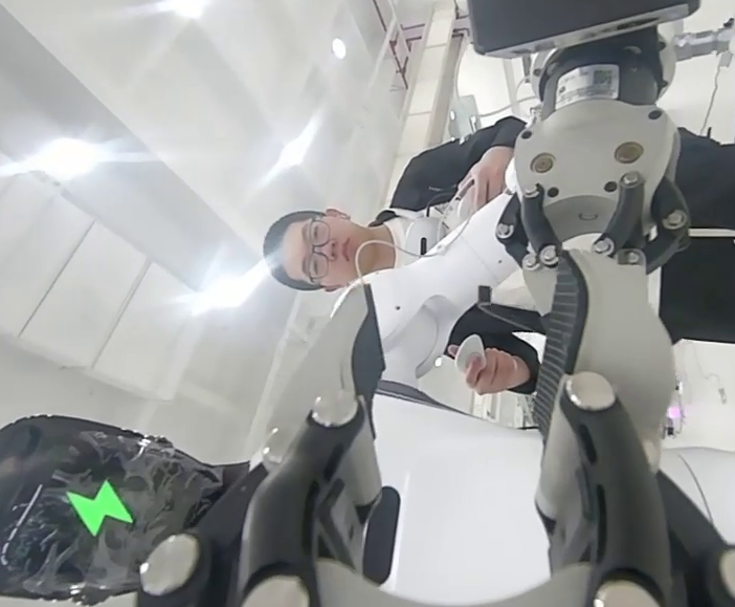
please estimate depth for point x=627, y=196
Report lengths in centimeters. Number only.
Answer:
17.3
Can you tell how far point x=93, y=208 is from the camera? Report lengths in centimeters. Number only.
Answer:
400.9
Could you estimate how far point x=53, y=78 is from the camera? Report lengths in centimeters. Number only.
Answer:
377.7
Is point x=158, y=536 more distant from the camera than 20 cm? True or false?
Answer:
true
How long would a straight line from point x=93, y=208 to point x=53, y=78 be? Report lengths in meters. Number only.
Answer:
0.921
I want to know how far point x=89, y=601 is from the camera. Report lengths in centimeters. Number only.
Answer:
51.2
